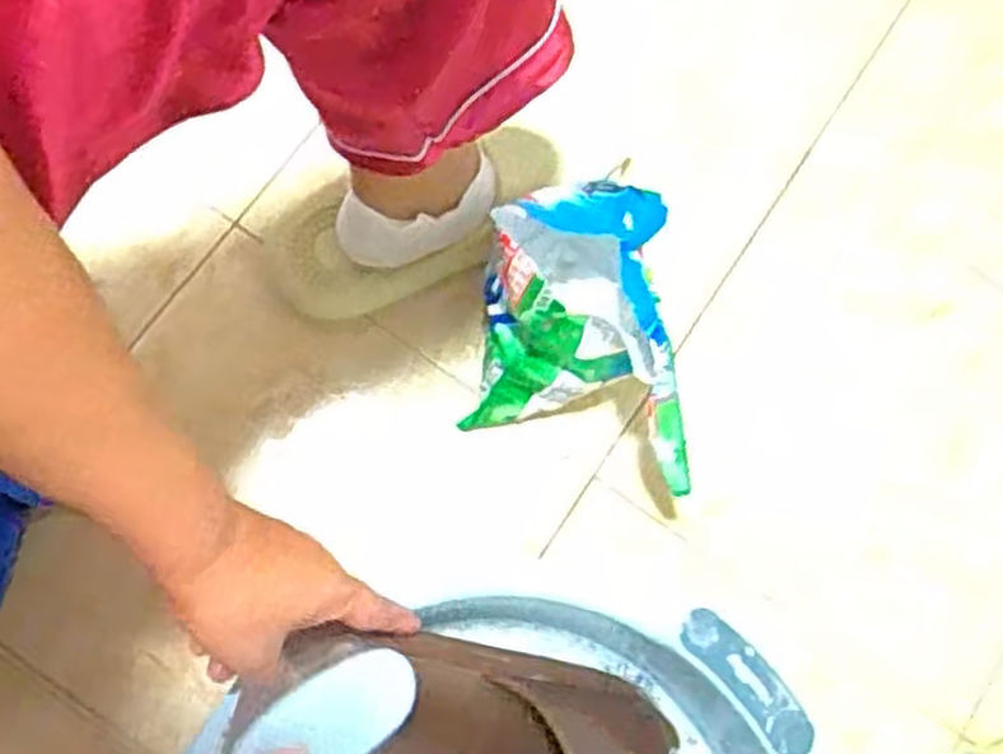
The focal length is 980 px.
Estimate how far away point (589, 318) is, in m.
0.584
